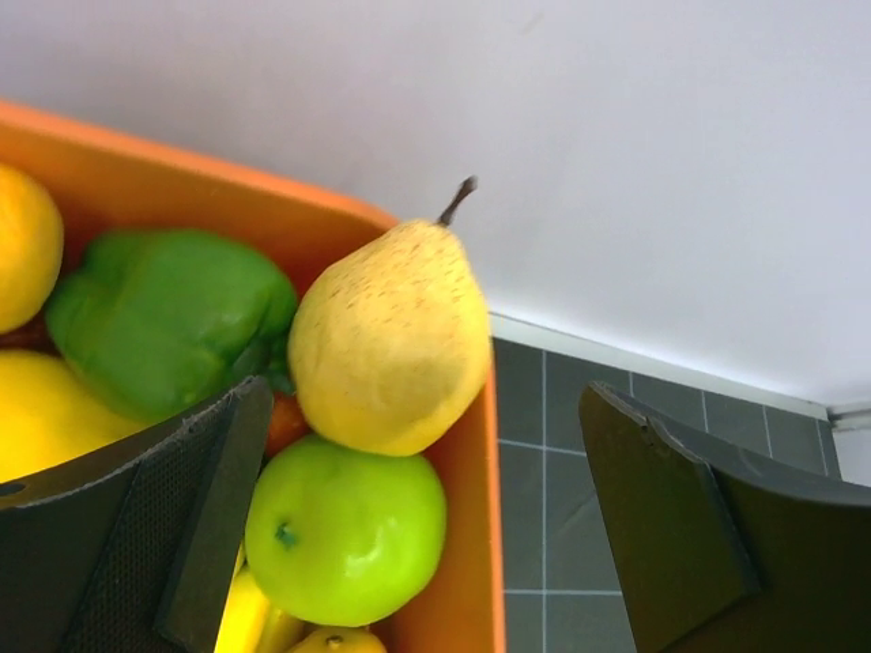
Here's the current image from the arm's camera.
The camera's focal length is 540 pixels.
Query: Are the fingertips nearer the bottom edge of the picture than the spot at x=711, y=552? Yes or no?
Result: no
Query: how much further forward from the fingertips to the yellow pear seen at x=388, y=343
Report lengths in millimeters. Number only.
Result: 25
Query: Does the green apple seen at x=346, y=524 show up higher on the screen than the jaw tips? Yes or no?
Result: no
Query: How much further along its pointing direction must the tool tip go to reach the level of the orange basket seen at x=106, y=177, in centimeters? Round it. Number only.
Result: 8
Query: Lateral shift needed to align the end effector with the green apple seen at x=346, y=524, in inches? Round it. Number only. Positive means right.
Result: -1
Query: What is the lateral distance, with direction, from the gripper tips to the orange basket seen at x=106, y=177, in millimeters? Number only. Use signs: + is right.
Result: -112
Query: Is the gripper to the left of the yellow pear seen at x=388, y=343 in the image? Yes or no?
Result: no
